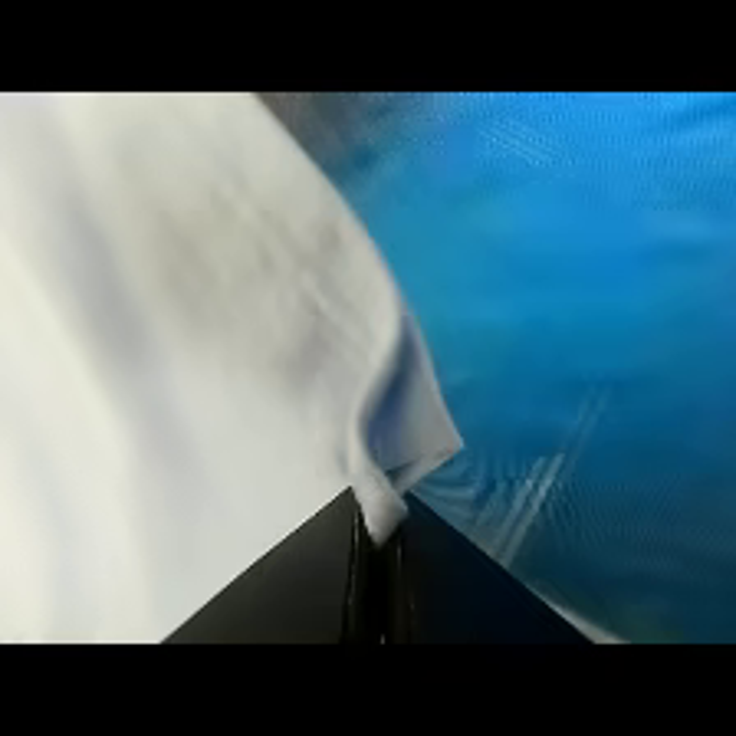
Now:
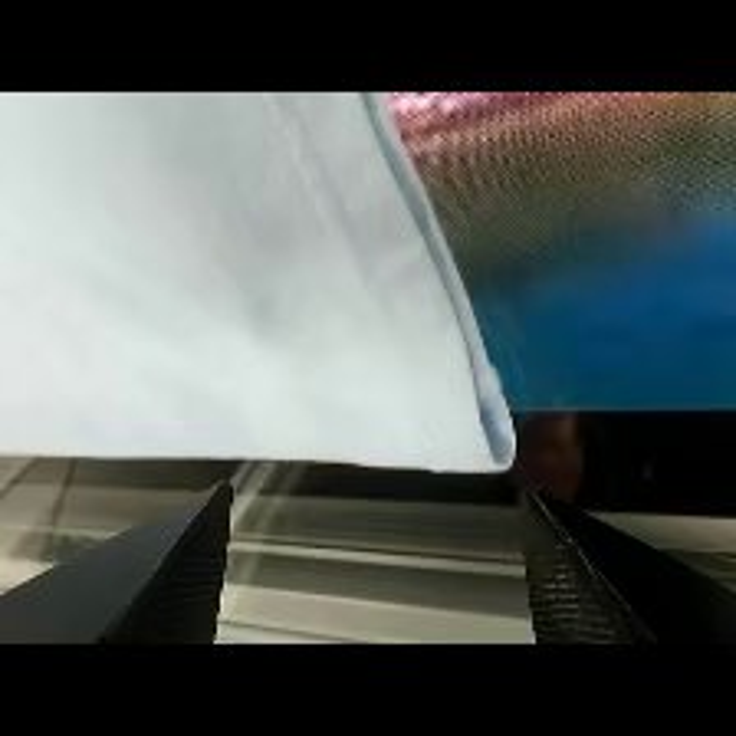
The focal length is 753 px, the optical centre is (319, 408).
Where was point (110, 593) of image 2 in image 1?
on the gripper
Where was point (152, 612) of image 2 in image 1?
on the gripper
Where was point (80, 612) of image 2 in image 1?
on the gripper
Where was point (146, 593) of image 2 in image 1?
on the gripper
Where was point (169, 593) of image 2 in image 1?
on the gripper
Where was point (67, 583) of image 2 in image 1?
on the gripper
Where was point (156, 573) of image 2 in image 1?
on the gripper
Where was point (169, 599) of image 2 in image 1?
on the gripper
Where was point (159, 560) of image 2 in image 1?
on the gripper
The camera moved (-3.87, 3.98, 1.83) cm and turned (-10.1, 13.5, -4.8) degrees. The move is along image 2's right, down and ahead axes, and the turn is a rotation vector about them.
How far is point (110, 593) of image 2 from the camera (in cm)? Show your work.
Match in image 1: it moves with the camera, so can't triangulate
Estimated depth ≈ 12.3 cm
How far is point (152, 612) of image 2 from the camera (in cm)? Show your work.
Match in image 1: it moves with the camera, so can't triangulate
Estimated depth ≈ 13.8 cm
